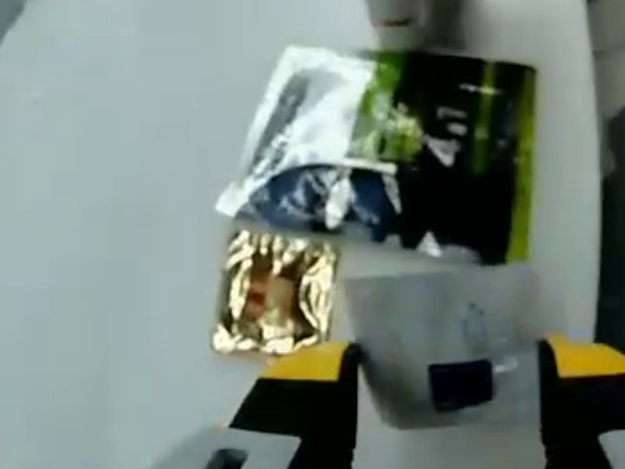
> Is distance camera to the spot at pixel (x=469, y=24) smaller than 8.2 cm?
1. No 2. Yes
1
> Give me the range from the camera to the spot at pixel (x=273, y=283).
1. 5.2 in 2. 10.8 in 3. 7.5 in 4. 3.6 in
3
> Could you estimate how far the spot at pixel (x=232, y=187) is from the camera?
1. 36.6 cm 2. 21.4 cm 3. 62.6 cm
2
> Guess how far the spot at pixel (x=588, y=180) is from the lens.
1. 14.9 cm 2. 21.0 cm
1
